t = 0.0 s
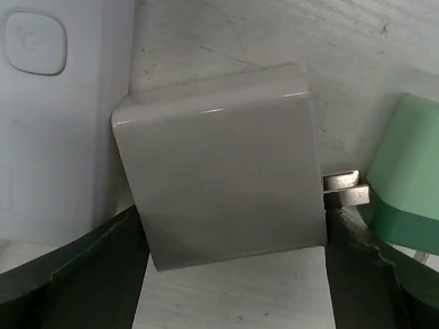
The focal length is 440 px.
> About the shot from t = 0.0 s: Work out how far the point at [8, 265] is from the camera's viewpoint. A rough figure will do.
7 inches.
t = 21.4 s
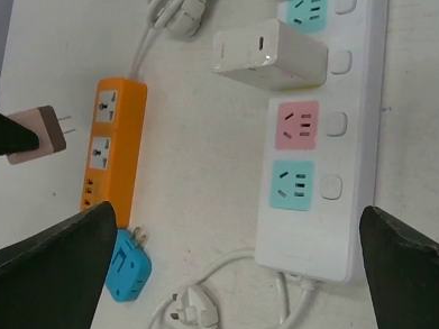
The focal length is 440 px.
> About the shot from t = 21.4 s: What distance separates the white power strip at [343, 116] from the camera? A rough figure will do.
11 inches.
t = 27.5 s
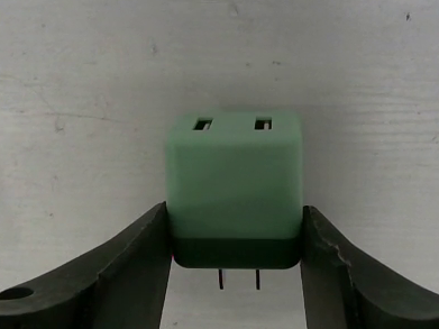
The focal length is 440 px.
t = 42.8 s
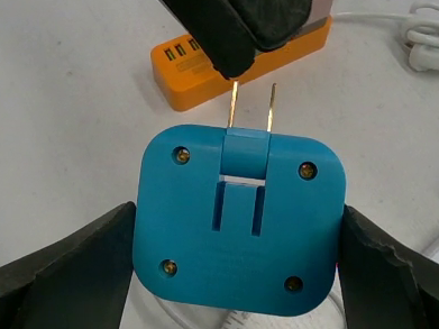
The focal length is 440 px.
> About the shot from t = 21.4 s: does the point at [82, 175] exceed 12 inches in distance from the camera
Yes.
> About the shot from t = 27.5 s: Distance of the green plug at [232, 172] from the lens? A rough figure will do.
5 inches.
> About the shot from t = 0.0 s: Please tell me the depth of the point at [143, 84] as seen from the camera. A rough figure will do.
6 inches.
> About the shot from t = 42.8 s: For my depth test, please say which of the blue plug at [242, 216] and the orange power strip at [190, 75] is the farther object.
The orange power strip.
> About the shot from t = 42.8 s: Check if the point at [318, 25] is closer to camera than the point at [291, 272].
No.
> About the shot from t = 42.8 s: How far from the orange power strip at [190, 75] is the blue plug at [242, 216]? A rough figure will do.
9 inches.
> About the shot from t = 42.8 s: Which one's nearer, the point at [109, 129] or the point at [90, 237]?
The point at [90, 237].
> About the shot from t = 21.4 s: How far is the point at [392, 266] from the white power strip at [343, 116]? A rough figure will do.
7 inches.
